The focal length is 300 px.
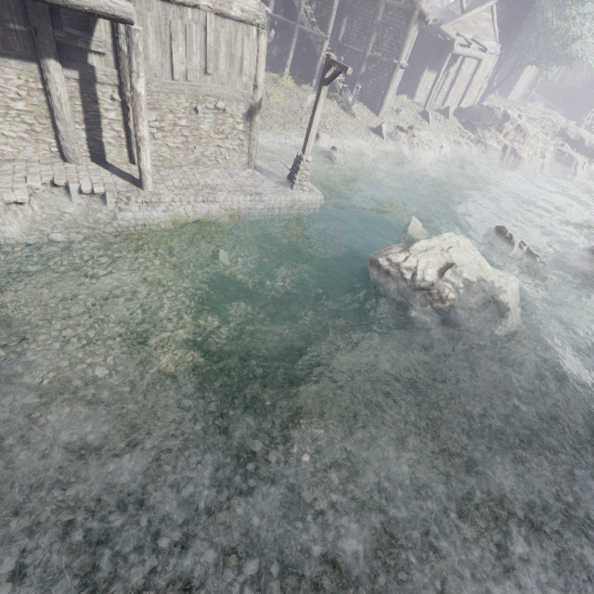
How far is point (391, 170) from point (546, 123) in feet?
89.9

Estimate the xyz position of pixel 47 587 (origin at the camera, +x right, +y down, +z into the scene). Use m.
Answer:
(-3.75, 4.38, 4.47)

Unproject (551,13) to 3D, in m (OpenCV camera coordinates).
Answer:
(26.23, -29.19, 30.58)

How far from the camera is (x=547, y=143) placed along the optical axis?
31172 millimetres

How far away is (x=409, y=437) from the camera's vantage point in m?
7.37

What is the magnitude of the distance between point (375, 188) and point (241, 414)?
15.4 meters

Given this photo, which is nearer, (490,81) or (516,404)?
(516,404)

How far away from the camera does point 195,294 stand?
9328 millimetres

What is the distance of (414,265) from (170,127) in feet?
35.4

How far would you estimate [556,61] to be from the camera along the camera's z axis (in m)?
32.1

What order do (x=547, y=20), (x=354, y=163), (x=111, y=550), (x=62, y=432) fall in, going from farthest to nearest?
1. (x=547, y=20)
2. (x=354, y=163)
3. (x=62, y=432)
4. (x=111, y=550)

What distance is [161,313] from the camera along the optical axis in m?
8.59

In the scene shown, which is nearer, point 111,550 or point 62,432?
point 111,550

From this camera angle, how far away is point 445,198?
19719 mm

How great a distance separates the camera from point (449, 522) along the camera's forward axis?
6.15 meters

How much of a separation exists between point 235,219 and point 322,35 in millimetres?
17642

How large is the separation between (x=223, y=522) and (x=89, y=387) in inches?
163

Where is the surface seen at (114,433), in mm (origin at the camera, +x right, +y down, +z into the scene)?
(-3783, 2839, 6160)

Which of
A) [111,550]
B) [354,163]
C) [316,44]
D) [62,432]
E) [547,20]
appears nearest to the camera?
[111,550]

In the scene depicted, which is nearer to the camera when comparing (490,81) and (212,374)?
(212,374)

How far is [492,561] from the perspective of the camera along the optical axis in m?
5.75

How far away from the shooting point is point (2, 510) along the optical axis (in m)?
4.99

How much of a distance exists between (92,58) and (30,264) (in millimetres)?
6676
